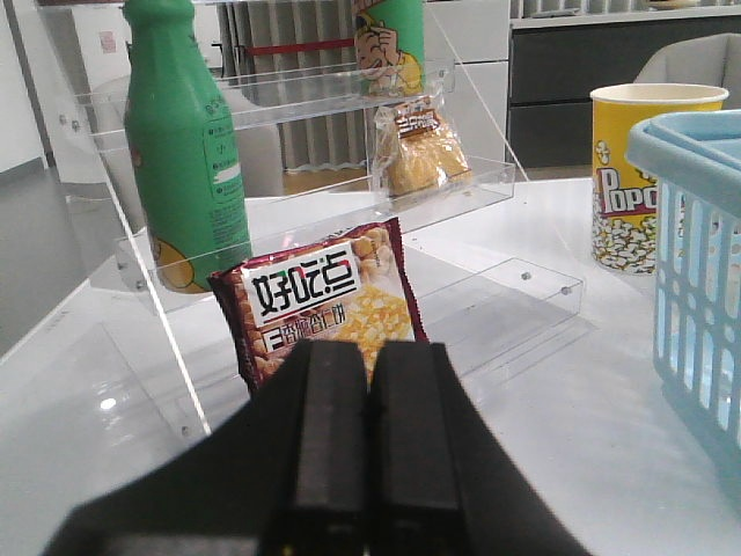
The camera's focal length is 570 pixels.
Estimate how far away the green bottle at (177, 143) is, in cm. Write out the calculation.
Actual size ≈ 6.4 cm
Opposite edges: (131, 152), (235, 133)
Apparent size = √((235 − 131)² + (152 − 133)²) = 106 px
Distance = focal length × actual size / apparent size = 570 × 6.4 / 106 = 34.4 cm
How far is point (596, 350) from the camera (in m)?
0.467
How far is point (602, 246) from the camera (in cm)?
60.3
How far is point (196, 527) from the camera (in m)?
0.061
